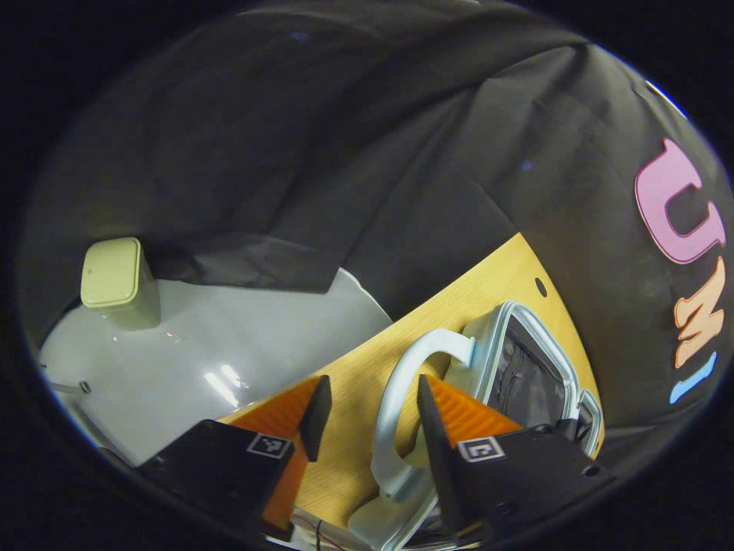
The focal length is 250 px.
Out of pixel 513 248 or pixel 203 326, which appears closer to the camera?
pixel 513 248

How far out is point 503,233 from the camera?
60.2 centimetres

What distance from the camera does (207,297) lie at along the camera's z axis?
0.716 meters

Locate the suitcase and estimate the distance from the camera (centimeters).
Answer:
(541,367), 21.1 centimeters

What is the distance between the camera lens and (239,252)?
67.4cm

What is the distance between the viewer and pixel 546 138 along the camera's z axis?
1.251ft

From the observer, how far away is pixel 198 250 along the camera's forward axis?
581mm

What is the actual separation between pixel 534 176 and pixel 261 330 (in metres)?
0.975

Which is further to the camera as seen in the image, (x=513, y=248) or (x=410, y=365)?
(x=513, y=248)

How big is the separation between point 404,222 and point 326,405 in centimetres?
72.3

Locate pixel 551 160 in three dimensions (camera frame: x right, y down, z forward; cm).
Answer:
(44.0, -32.4, 40.2)

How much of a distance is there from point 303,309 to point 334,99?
0.778 m

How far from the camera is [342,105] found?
1.169 ft

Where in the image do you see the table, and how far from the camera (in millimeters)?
(427,321), 213 millimeters

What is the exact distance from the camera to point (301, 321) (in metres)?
0.868

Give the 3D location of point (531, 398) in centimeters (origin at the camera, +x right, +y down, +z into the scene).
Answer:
(17.1, 14.6, 18.2)

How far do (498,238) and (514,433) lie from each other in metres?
0.675

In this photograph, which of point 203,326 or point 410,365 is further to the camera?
point 203,326

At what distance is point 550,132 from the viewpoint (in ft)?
1.190
